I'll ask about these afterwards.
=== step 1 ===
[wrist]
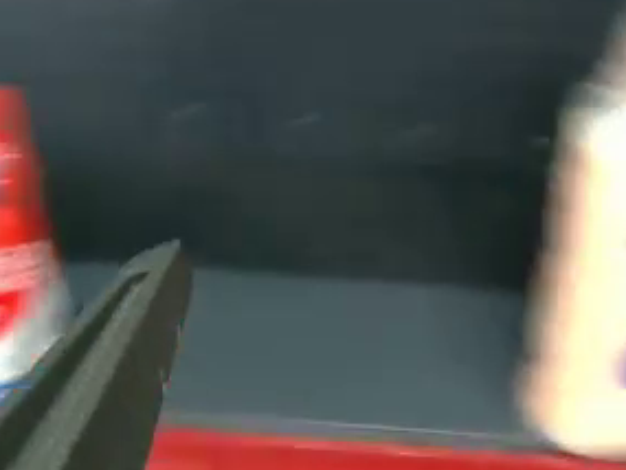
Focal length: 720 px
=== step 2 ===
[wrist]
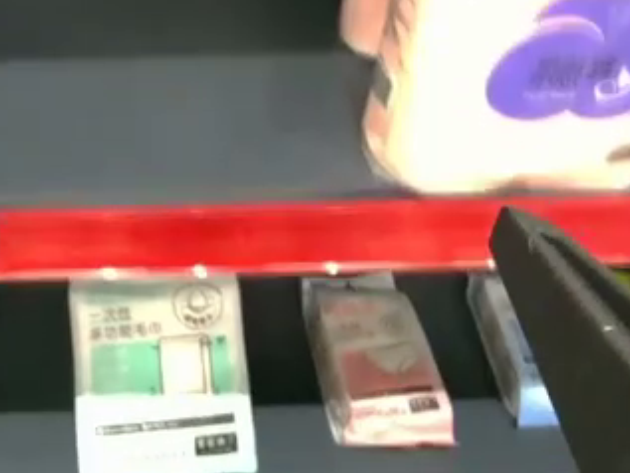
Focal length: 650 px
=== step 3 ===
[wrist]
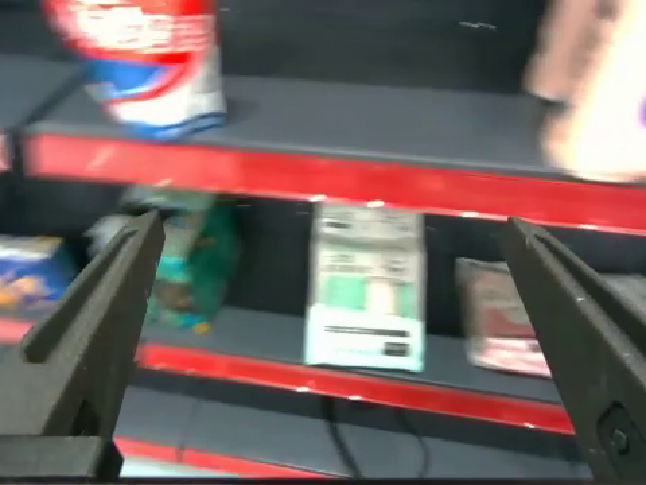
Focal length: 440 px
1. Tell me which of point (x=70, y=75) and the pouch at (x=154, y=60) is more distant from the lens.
point (x=70, y=75)
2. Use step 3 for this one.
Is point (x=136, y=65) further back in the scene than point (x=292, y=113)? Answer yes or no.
no
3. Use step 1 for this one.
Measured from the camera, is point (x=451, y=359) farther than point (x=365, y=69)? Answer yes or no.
no
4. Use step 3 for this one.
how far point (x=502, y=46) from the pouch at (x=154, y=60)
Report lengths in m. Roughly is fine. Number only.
0.42
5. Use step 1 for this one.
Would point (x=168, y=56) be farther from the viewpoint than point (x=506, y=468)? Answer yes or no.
yes
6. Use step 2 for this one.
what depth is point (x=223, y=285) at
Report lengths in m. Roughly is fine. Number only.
0.64
